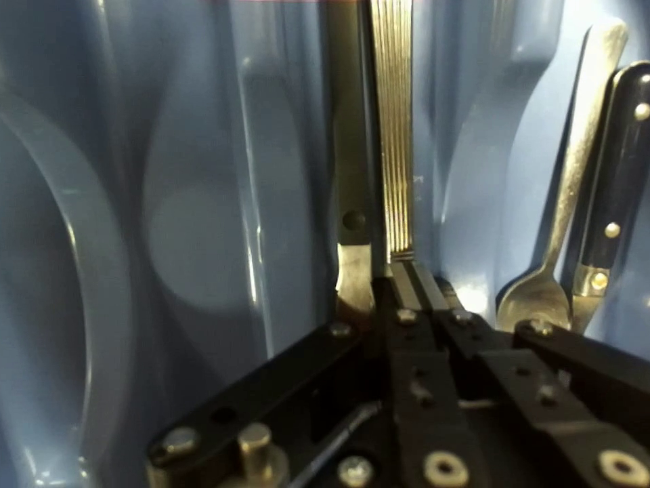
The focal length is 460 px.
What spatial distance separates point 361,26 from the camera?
145mm

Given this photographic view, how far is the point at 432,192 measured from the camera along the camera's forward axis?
167 millimetres

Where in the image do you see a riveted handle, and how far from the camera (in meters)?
[620, 170], 0.161 meters

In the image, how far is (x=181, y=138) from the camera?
6.32 inches

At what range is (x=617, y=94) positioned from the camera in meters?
0.155

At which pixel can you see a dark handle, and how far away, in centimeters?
(353, 136), 15.5 centimeters

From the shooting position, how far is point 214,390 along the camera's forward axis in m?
0.197

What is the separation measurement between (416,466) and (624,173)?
0.457ft

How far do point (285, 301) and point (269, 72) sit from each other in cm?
8.8

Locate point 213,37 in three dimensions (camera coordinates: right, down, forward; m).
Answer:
(-0.036, -0.067, 0.150)

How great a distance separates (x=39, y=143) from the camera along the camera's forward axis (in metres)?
0.141

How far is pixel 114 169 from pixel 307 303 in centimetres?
8.4

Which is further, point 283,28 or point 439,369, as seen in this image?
point 283,28

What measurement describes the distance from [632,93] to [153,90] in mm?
158

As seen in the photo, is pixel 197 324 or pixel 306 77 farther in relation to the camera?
pixel 197 324

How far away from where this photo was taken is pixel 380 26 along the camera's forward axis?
0.143 meters

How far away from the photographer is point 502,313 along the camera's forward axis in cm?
18.2

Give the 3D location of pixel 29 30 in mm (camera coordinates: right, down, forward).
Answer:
(-80, -58, 125)

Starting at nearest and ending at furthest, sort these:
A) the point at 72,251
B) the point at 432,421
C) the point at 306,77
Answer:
the point at 432,421, the point at 306,77, the point at 72,251
